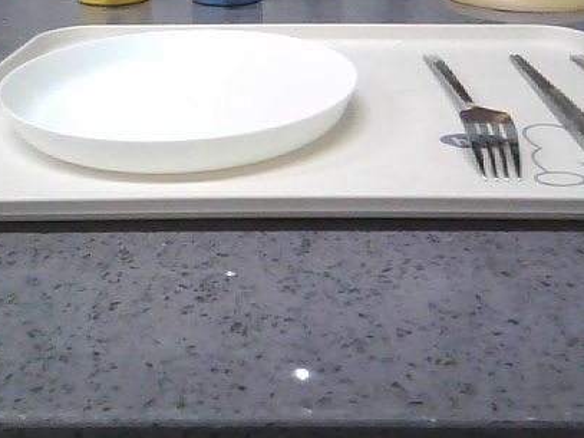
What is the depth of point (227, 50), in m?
0.454
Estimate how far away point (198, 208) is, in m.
0.263
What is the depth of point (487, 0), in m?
0.628
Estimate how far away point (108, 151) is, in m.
0.293
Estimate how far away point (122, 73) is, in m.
0.434
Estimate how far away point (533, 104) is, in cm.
39.2
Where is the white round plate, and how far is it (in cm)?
(73, 92), 40.8 cm
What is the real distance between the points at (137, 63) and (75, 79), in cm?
4.3
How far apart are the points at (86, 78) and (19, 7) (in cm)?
50.4
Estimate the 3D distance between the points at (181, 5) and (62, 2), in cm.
13.3
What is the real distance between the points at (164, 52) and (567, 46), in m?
0.276
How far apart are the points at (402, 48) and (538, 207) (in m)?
0.259
